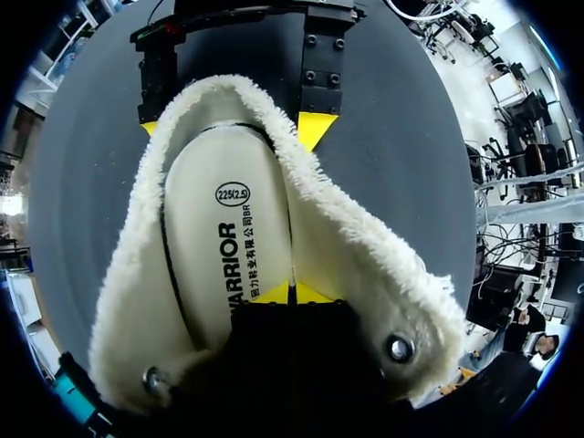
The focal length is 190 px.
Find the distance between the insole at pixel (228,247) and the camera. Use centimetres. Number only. 8
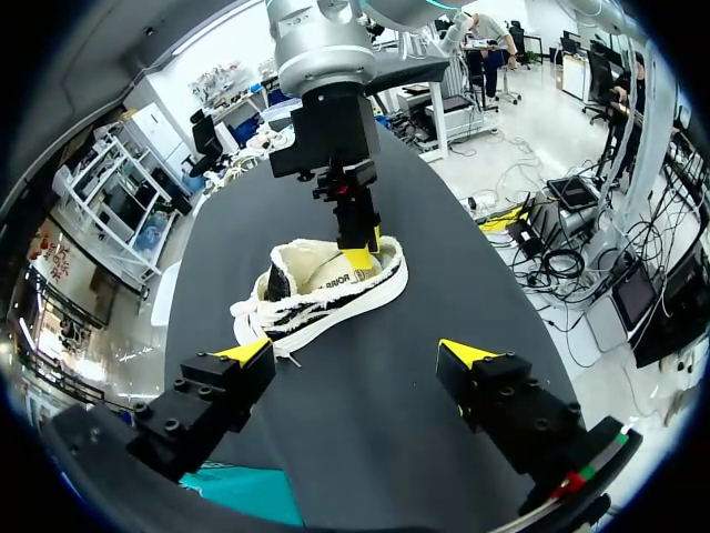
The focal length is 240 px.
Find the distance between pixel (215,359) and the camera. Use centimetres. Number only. 8
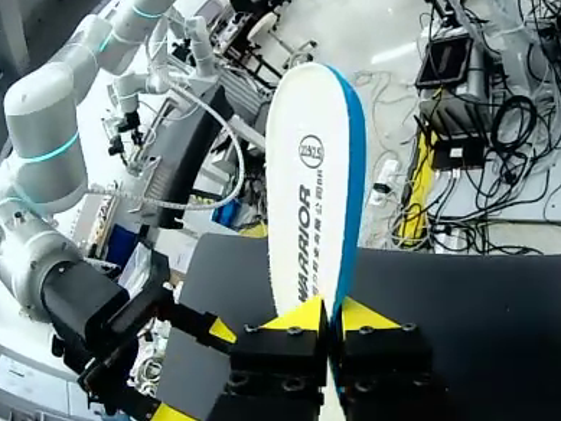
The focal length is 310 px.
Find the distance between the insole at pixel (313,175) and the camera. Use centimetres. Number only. 12
